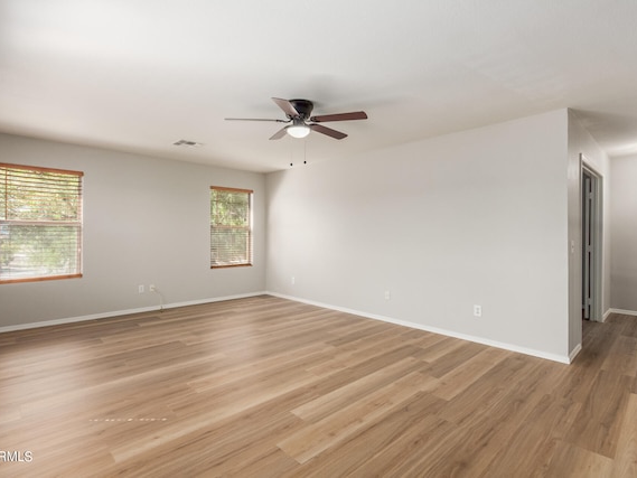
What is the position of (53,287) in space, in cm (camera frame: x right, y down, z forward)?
(-370, 67, 476)

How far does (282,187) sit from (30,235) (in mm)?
4053

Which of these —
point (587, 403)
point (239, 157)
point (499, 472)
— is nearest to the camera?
point (499, 472)

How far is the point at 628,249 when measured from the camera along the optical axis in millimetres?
5533

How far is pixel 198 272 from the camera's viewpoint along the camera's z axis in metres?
6.27

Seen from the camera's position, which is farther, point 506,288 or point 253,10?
point 506,288

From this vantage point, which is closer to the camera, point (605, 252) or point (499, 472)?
point (499, 472)

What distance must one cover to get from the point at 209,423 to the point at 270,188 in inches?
213

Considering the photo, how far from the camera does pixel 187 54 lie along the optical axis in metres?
2.44

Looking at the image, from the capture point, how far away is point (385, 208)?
5164 mm

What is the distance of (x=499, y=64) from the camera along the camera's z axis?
2.60m

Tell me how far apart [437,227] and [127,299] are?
4.82m

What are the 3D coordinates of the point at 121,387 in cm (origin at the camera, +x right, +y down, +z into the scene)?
(-165, 124, 286)

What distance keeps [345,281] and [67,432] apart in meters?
4.14

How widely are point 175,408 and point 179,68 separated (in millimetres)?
2577

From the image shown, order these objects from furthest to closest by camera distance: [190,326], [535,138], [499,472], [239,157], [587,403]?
[239,157] > [190,326] > [535,138] > [587,403] > [499,472]

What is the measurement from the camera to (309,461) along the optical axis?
6.48 ft

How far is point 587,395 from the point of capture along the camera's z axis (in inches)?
111

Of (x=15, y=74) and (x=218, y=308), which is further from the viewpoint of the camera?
(x=218, y=308)

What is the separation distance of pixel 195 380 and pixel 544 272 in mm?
3625

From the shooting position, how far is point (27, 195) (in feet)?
15.1

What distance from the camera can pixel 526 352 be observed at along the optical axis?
12.4 ft

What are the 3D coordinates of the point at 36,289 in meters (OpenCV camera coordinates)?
(-3.83, 0.68, 4.62)
